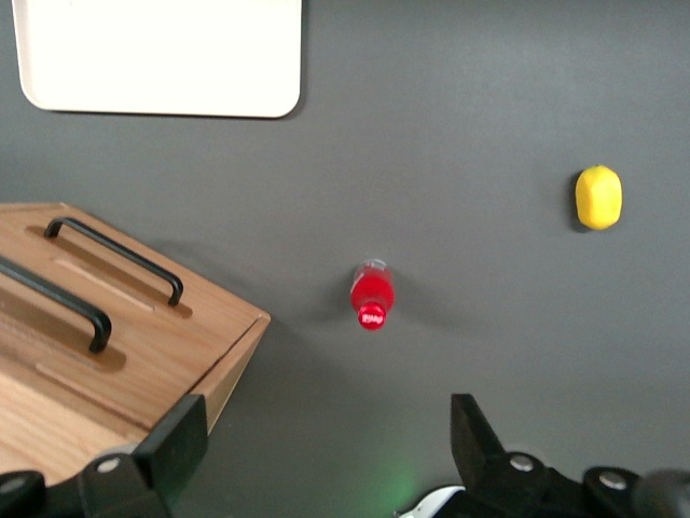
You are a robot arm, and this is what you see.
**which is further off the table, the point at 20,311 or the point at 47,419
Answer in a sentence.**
It's the point at 47,419.

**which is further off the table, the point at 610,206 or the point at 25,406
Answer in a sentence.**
The point at 25,406 is higher.

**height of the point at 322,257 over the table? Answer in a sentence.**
It's 0.0 cm up.

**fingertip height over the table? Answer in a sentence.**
The drop is 43.7 cm.

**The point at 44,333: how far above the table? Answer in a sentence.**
Its height is 28.1 cm.

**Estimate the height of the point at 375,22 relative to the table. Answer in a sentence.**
Its height is 0.0 cm.

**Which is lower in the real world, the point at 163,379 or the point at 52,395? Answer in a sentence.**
It's the point at 163,379.

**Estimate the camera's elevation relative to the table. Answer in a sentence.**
The camera is at 57.9 cm.

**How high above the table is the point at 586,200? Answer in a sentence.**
Its height is 3.4 cm.

